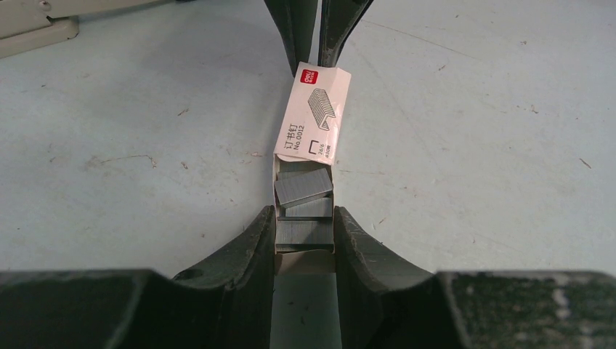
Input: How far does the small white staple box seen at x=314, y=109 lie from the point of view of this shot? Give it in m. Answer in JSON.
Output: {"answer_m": 0.156}
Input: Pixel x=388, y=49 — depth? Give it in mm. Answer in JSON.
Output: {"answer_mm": 208}
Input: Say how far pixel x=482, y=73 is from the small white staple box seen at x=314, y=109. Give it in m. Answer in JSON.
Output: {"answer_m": 0.119}
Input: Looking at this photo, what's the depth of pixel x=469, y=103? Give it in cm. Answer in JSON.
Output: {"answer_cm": 18.6}
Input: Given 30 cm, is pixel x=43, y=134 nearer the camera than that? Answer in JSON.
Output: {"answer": true}
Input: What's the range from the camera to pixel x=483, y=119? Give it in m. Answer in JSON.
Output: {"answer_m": 0.181}
